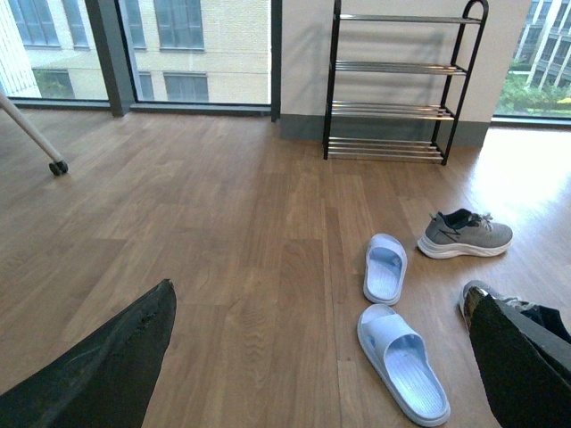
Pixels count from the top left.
1. Please report the distance between the lens and the slanted white leg at (58,166). Answer in inches. Round it.
~53 inches
2. How far back from the spot at (138,341) is the spot at (464,256) along the optical axis (inches)? Round it.
~33 inches
3. Can you estimate how far the slanted white leg at (58,166) is from the spot at (442,193) (inches)? Round it.
~55 inches
4. Can you tell me which is farther away, the spot at (322,366) or the spot at (322,189)?
the spot at (322,189)
5. What's the range from the camera to the spot at (304,238) (inches)? Round it.
~39 inches
6. Looking at this photo, what's the depth of the spot at (442,193) (inches)? Round it.
~48 inches
